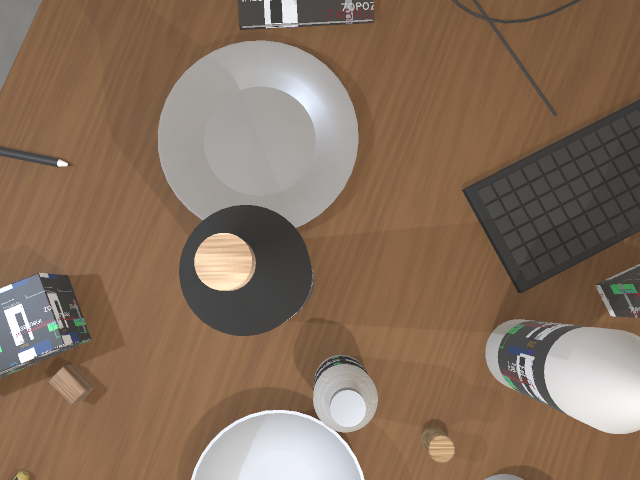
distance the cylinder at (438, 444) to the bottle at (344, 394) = 6.0 inches
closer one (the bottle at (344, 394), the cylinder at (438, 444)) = the bottle
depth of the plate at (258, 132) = 23.4 inches
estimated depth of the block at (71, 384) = 21.3 inches
